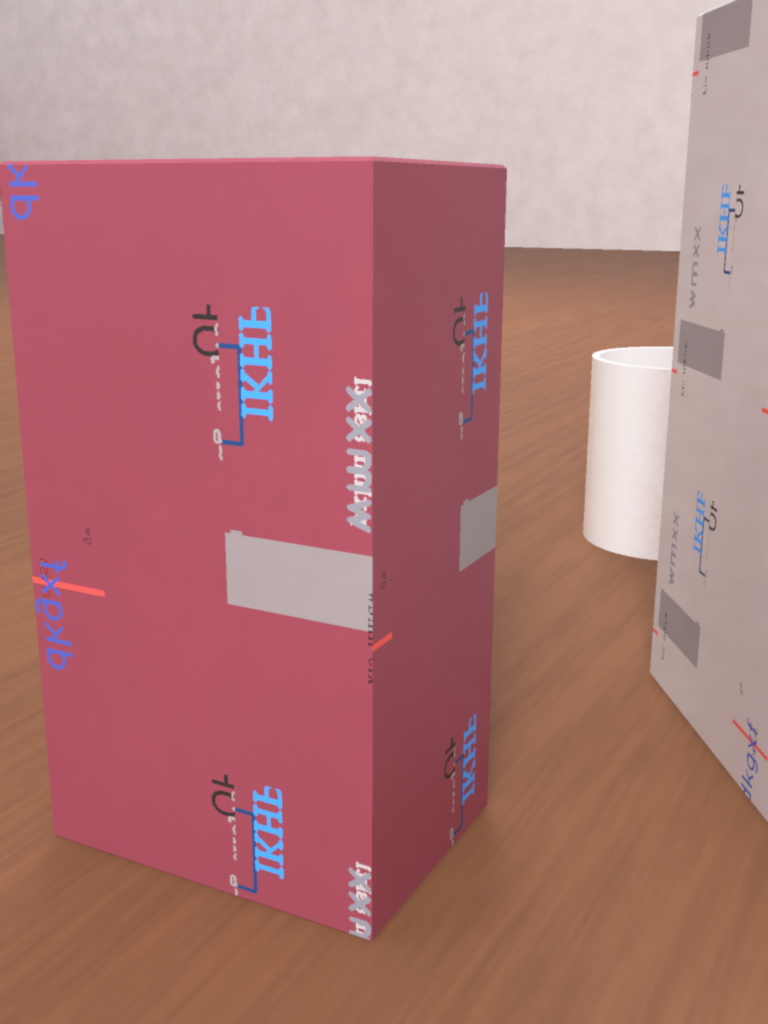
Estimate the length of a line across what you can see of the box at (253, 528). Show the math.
Physical size ~ 16.4 cm
Opposite edges: (253, 158), (253, 901)
Size in pixels = 901 - 158 = 743 px
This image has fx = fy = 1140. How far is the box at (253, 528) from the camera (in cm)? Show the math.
Depth = focal length * physical size / size in pixels = 1140 * 16.4 / 743 = 25.2 cm
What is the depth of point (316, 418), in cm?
22.4
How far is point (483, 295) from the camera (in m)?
0.259
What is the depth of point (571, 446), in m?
0.745
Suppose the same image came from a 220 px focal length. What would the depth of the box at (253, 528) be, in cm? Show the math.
Depth = focal length * physical size / size in pixels = 220 * 16.4 / 743 = 4.9 cm
